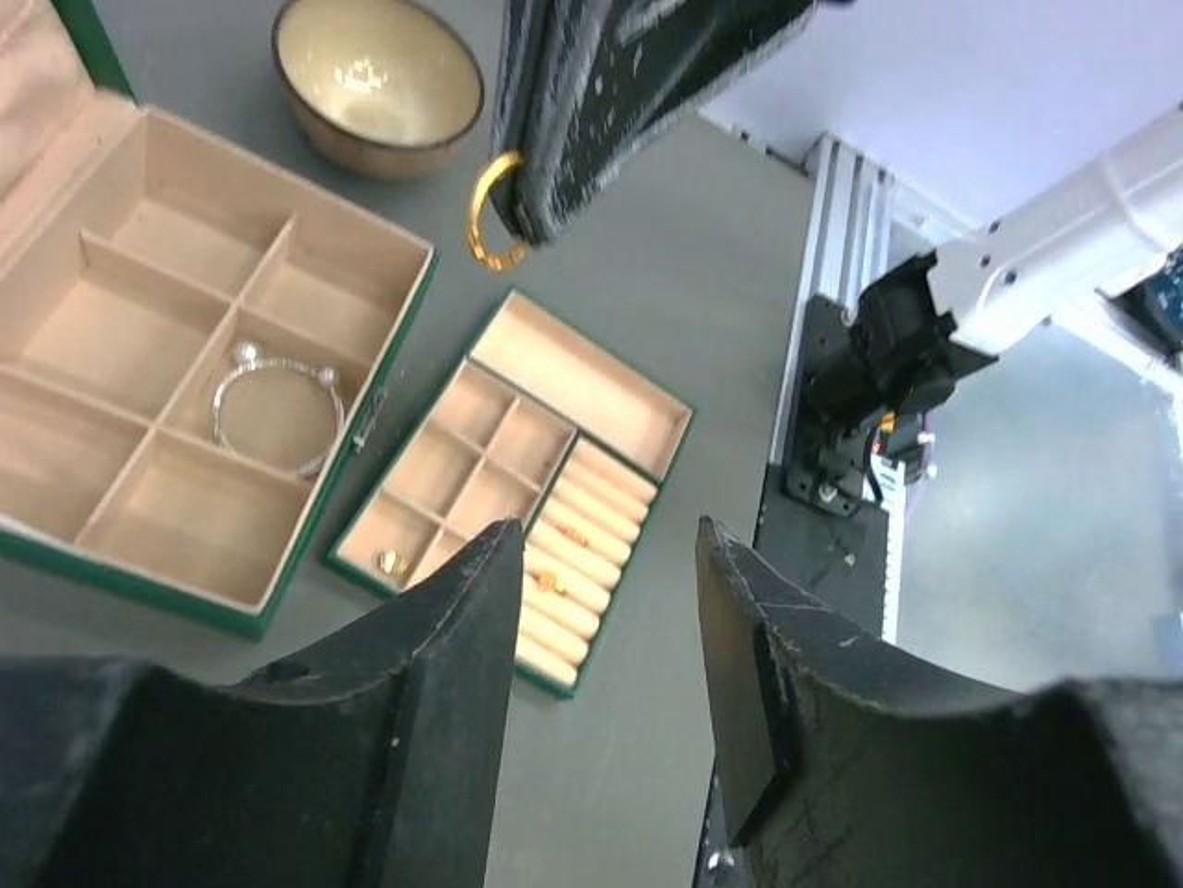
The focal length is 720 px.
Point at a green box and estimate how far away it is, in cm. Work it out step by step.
Pixel: (544, 433)
Edges: (419, 424), (628, 563)
Size in the image = √((628 - 419)² + (563 - 424)²) = 251 px
Actual size ≈ 15.3 cm
Depth = focal length · actual size / size in the image = 720 · 15.3 / 251 = 43.9 cm
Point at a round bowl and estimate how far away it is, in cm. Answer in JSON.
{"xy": [383, 84], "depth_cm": 50.1}
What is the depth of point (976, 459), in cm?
64.9
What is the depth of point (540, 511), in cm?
43.6
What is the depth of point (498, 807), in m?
0.383
